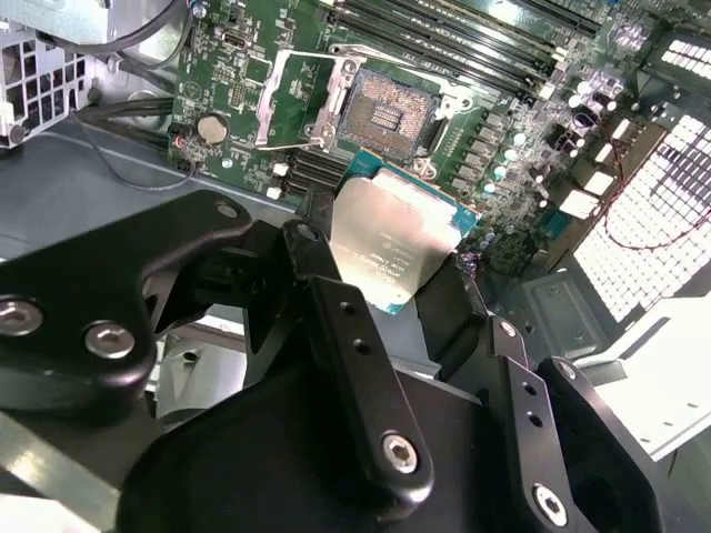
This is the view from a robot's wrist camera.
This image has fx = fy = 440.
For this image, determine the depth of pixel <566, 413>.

Its depth is about 0.103 m.

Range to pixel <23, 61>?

It's about 0.238 m away.

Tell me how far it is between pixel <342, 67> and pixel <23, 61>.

~0.180 m

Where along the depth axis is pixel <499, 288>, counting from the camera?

I'd estimate 0.364 m.

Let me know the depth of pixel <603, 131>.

0.303 m from the camera.

